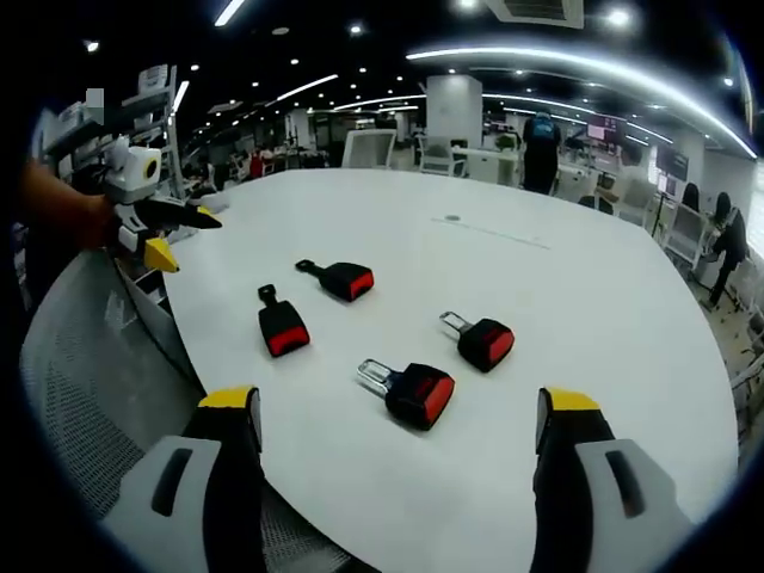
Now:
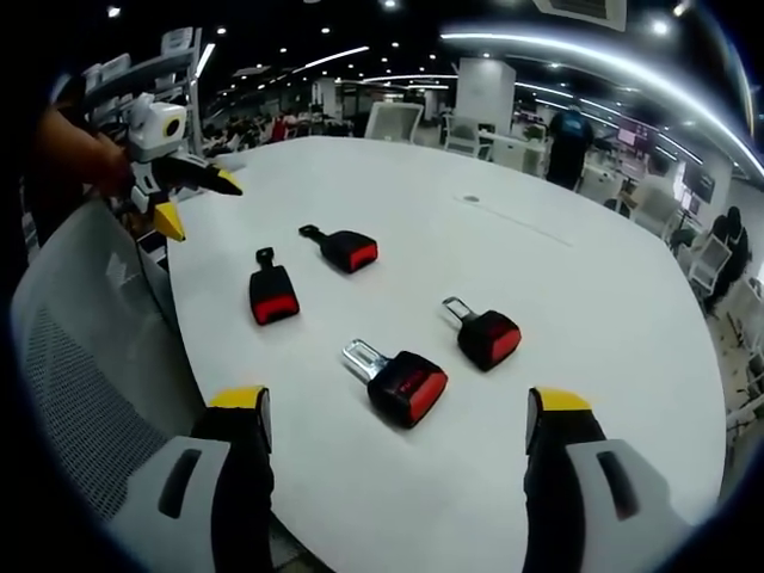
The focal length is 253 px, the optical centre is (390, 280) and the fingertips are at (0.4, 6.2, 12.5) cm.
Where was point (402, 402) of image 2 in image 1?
[418, 408]
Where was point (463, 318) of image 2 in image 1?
[460, 329]
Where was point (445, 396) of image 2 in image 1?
[454, 399]
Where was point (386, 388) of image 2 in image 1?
[401, 398]
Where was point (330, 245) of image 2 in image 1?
[328, 277]
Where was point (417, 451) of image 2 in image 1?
[434, 451]
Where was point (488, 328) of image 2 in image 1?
[484, 335]
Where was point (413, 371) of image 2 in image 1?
[424, 380]
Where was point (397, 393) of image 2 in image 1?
[411, 401]
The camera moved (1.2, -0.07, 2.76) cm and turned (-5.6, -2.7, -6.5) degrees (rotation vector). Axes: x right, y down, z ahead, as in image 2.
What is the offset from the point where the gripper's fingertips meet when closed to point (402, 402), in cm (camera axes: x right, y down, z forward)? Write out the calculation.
Same point in image 1: (418, 408)
Lens distortion: too large to triangulate
Depth ≈ 16.5 cm
Right of the camera ≈ 0.9 cm
Down from the camera ≈ 8.7 cm
Offset = (right, down, depth) - fingertips = (0.9, 8.7, 16.5) - (0.4, 6.2, 12.5) = (0.5, 2.5, 4.0) cm
If I closed now, would that point be between the fingertips? no
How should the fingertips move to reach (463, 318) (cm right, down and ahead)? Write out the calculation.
Same point in image 1: (460, 329)
Lens distortion: small
Without the rotation = (460, 329) rotated by (5.6, 2.7, 6.5) degrees = (467, 313)
Shift in y = 313 - 318 = -5 px, too small to triangulate
Depth ≈ 24.6 cm
Right of the camera ≈ 7.4 cm
Down from the camera ≈ 3.8 cm
Offset = (right, down, depth) - fingertips = (7.4, 3.8, 24.6) - (0.4, 6.2, 12.5) = (7.0, -2.4, 12.1) cm
If I closed now, would that point be between the fingertips? no
